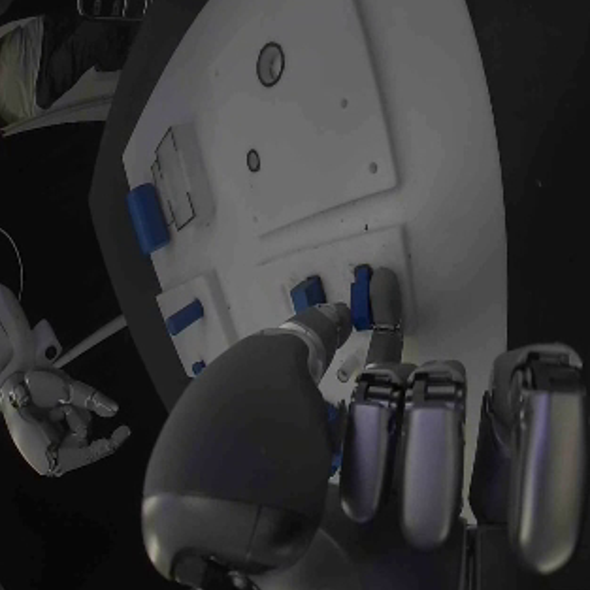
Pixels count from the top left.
Q: From where this photo was taken, how far away is the point at [187, 210]? Give it in centimeters. Format: JSON
A: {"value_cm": 21.0}
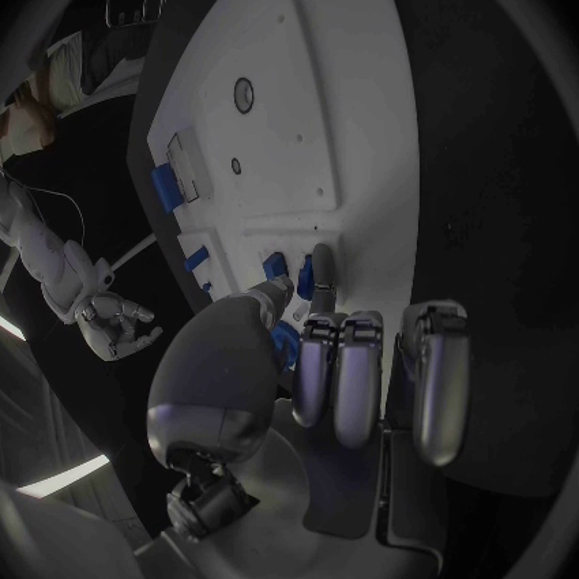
Q: From where this photo was taken, how far away is the point at [343, 134]? Give it in centimeters. Format: JSON
A: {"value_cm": 9.3}
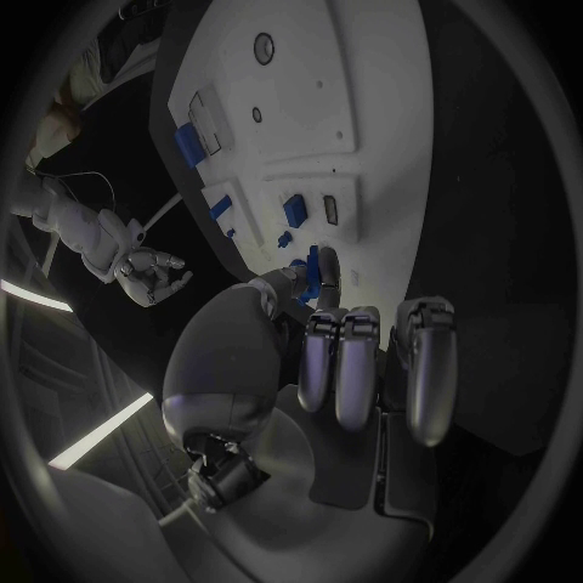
Q: From where this photo was taken, how far away is the point at [293, 244]? Give it in centimeters. Format: JSON
A: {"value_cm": 23.4}
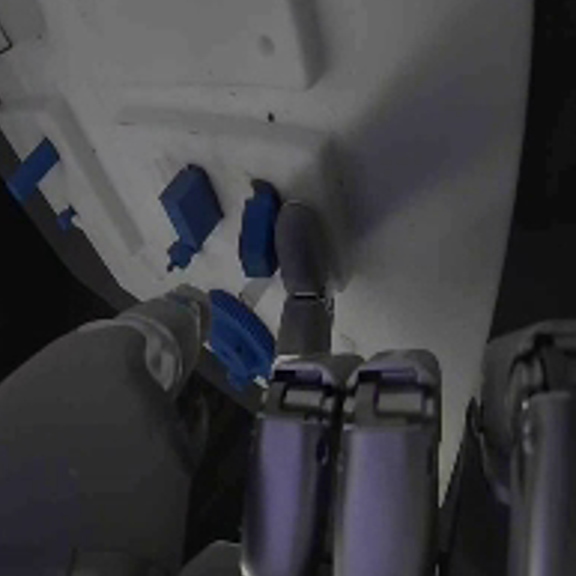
Q: From where this photo was taken, how far away is the point at [341, 276]? Give it in centimeters. Format: JSON
A: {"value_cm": 14.3}
